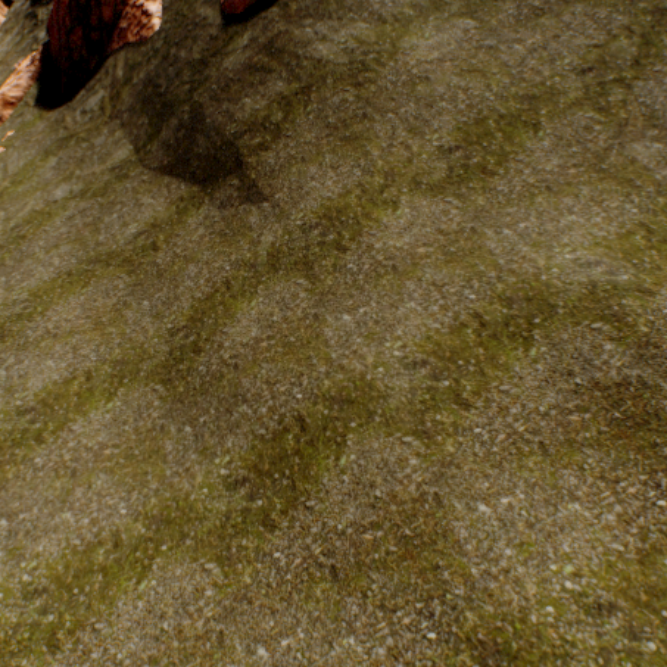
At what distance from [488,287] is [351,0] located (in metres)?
7.95

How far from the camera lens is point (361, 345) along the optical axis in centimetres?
714

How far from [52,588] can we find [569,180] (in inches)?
394

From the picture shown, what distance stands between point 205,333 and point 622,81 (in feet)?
29.0

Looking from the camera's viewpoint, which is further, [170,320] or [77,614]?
[170,320]

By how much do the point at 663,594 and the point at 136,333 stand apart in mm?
8345

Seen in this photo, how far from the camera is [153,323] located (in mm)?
8706

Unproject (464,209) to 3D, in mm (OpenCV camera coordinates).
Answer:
(2212, -2146, 8290)

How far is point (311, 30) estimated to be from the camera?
10.6 metres

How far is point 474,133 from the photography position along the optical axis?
8.98 meters

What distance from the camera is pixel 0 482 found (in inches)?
281

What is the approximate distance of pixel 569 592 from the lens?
17.5ft

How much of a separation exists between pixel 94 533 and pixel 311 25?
1122 cm

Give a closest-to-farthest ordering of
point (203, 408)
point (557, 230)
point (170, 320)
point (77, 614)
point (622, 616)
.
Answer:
1. point (622, 616)
2. point (77, 614)
3. point (203, 408)
4. point (557, 230)
5. point (170, 320)

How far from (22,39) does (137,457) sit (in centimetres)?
2392

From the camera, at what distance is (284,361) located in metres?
7.26

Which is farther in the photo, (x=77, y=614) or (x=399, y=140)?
(x=399, y=140)

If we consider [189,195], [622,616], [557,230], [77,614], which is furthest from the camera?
[189,195]

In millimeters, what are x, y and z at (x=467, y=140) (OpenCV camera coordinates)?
(2453, -3612, 8930)

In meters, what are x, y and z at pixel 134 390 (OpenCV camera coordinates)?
(-3.49, 0.99, 7.97)

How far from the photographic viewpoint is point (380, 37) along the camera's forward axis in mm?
10183

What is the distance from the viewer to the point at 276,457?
6.60 metres

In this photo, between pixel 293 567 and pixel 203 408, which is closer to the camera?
pixel 293 567
